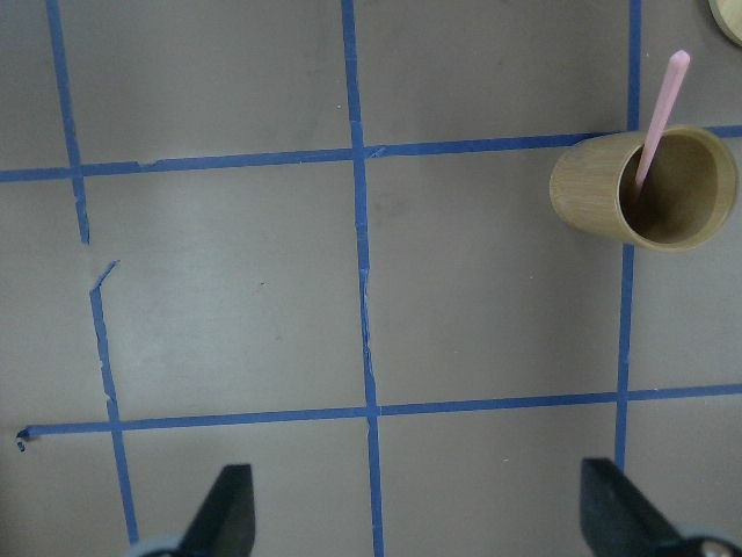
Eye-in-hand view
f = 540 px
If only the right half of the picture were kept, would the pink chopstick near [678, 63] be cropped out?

No.

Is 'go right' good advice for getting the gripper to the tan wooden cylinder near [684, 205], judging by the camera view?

Yes.

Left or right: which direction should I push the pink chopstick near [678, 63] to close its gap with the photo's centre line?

Left.

